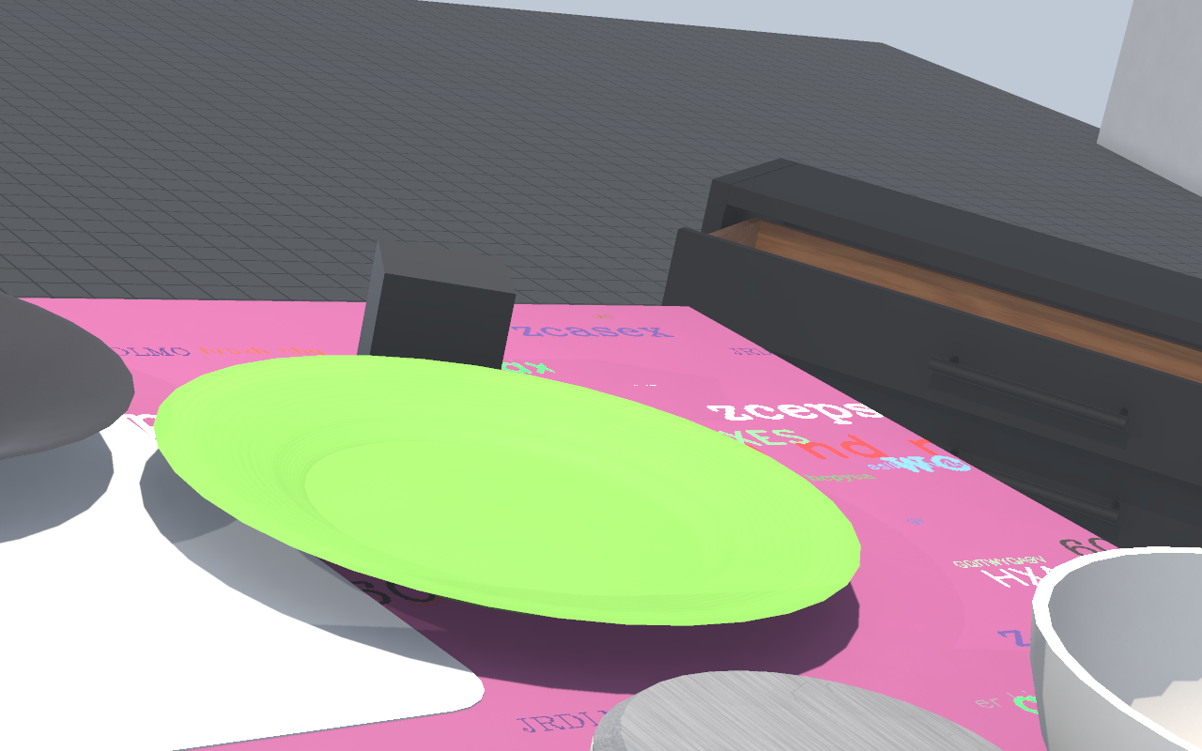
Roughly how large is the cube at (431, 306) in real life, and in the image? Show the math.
Actual size ≈ 4.0 cm
Edges: (368, 296), (510, 319)
Size in the image = √((510 − 368)² + (319 − 296)²) = 144 px
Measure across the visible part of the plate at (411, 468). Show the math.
Actual size ≈ 16.8 cm
Edges: (158, 411), (856, 570)
Size in the image = √((856 − 158)² + (570 − 411)²) = 716 px
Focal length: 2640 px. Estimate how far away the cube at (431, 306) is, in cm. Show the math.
Distance = focal length × actual size ÷ size in the image = 2640 × 4.0 ÷ 144 = 73.3 cm
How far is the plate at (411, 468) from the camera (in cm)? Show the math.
Distance = focal length × actual size ÷ size in the image = 2640 × 16.8 ÷ 716 = 61.9 cm
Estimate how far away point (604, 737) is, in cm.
45.5
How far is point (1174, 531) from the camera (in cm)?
210.0
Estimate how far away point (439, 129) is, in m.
4.63
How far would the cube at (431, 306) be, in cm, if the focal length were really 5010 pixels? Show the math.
Distance = focal length × actual size ÷ size in the image = 5010 × 4.0 ÷ 144 = 139.2 cm
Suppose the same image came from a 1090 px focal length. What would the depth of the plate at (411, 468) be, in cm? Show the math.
Distance = focal length × actual size ÷ size in the image = 1090 × 16.8 ÷ 716 = 25.6 cm
